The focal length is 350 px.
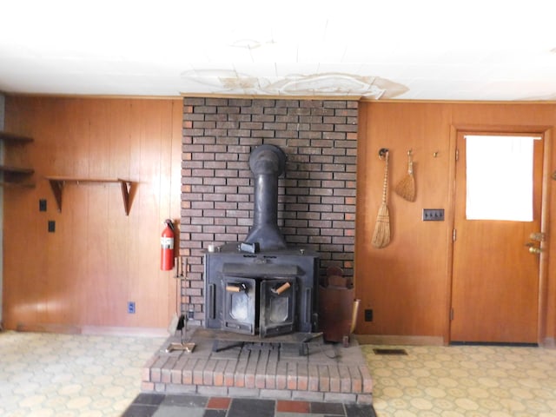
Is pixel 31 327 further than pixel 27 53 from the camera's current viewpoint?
Yes

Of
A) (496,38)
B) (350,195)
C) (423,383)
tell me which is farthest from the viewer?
(350,195)

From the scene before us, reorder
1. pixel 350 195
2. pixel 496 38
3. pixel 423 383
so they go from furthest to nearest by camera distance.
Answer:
pixel 350 195
pixel 423 383
pixel 496 38

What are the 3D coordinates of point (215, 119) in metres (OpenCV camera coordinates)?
(-0.51, -0.73, 2.85)

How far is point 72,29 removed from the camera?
1827 mm

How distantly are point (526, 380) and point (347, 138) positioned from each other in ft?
7.07

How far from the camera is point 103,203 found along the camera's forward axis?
9.86ft

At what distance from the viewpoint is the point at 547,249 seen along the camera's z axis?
2.91 metres

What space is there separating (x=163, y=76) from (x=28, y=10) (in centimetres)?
92

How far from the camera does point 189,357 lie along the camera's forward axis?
7.63 ft

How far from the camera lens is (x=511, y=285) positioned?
9.60 feet

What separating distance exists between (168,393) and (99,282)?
1.32m

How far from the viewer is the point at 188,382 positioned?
7.09ft

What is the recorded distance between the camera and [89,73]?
2.48 meters

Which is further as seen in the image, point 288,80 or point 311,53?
point 288,80

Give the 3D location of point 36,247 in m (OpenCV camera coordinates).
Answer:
(-2.12, 0.34, 3.02)

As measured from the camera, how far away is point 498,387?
2.30m

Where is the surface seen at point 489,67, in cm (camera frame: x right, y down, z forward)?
(136, -91, 221)

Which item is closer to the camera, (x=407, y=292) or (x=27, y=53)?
(x=27, y=53)

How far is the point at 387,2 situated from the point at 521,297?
2.69m

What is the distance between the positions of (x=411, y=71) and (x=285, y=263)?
1.56 metres

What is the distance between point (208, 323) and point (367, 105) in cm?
216

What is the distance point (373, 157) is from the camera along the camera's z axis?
9.59ft
